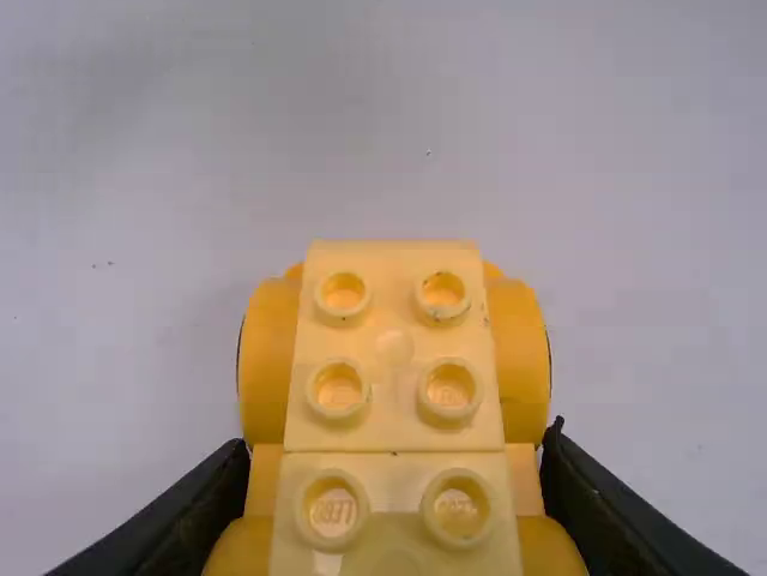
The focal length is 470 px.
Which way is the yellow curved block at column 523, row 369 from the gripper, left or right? right
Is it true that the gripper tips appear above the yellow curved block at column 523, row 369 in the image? no
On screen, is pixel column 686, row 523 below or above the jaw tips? below
